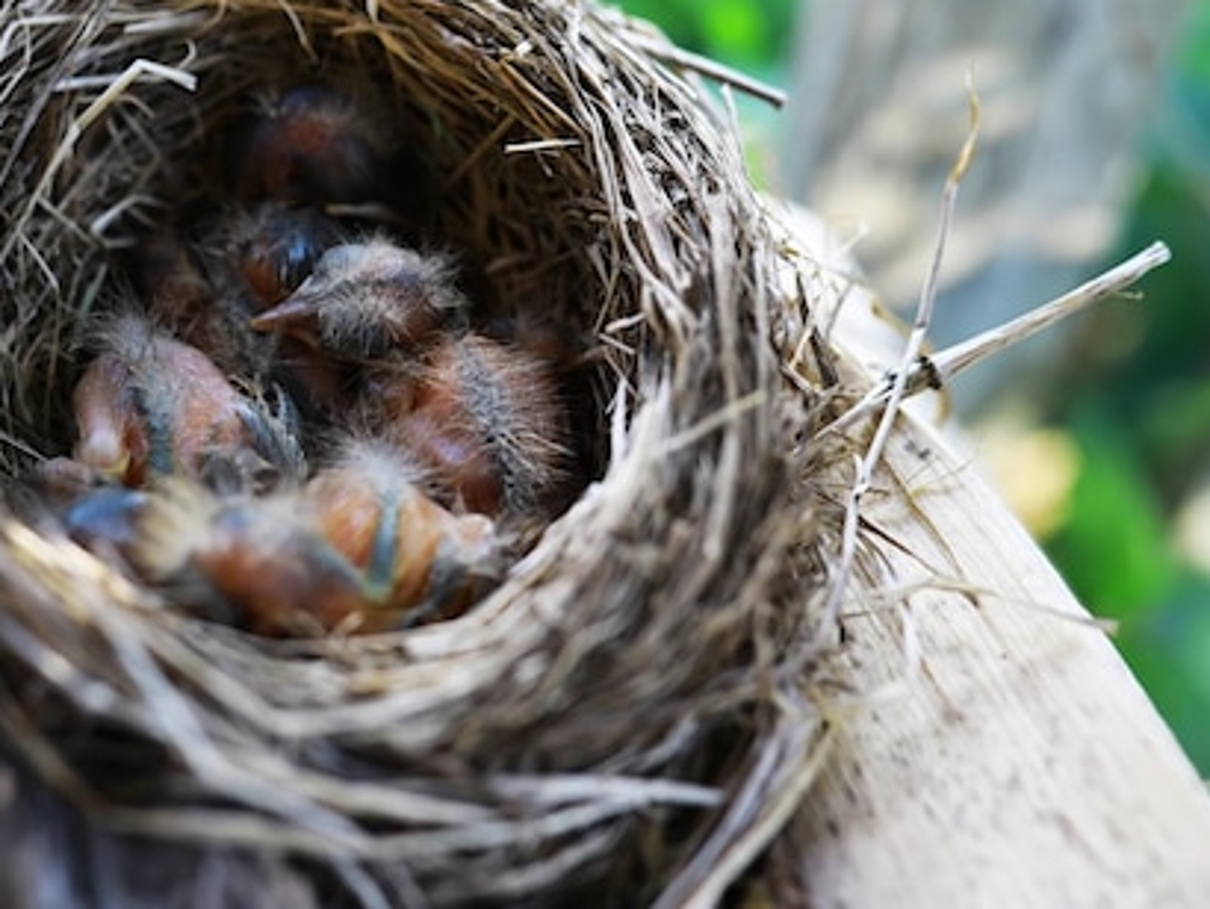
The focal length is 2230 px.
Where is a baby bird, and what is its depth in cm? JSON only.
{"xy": [299, 547], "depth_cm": 24.3}
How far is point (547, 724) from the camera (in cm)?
22.0
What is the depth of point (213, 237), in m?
0.323
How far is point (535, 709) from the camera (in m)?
0.219
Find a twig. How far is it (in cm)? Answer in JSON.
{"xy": [904, 370], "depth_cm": 25.8}
